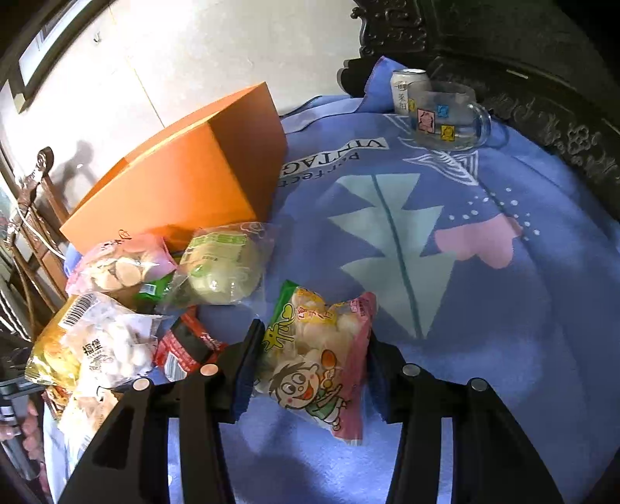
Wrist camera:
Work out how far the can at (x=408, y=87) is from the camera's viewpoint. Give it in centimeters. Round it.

22

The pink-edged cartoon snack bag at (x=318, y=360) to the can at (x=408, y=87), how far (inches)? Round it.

12

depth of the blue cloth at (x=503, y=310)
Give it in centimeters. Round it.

11

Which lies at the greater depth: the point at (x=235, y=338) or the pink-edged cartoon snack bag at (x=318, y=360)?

point at (x=235, y=338)

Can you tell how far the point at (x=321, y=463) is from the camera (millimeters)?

91

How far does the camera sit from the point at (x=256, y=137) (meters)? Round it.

0.22

